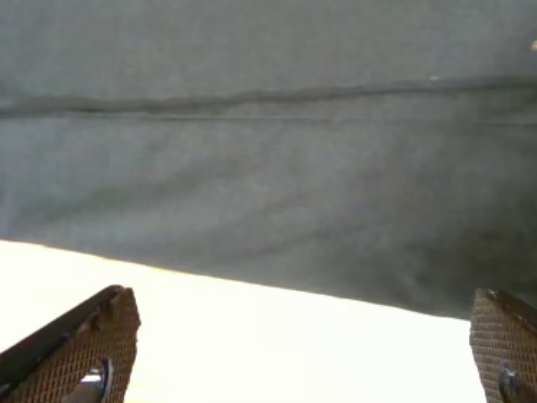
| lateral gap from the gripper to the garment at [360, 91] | 0.9 inches to the right. |
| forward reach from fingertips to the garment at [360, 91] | 4.1 inches. |
